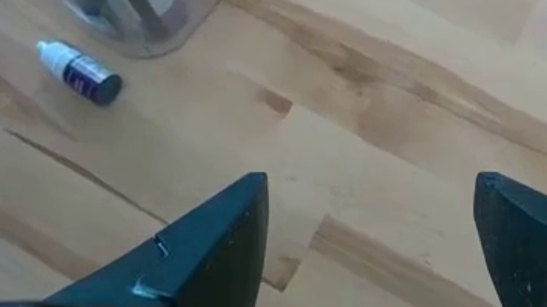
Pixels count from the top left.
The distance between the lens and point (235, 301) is 0.08 m.
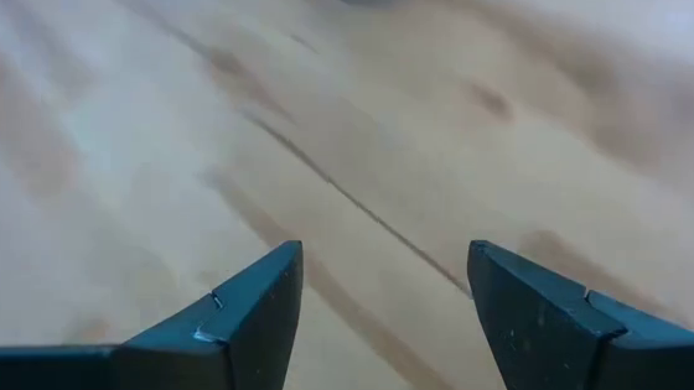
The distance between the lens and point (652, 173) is 0.17 m.
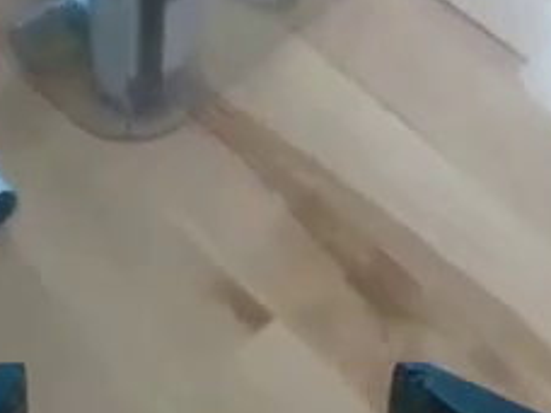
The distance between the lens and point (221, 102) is 0.29 m.
